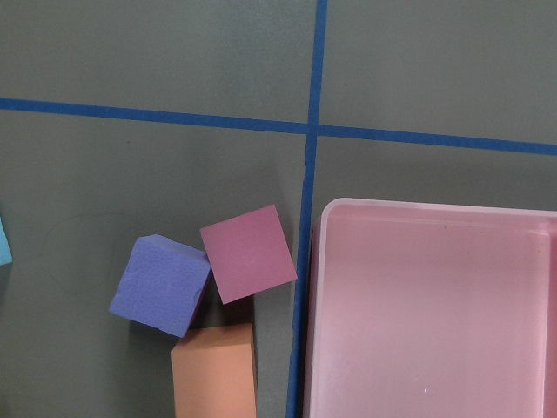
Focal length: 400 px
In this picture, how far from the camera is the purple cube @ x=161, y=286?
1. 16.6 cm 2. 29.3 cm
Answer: 2.
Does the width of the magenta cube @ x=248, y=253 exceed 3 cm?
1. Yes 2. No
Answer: 1.
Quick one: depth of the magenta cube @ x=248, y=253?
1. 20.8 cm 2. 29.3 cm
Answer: 2.
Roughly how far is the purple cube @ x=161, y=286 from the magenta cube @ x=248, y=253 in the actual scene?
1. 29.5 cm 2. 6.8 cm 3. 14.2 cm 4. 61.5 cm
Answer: 2.
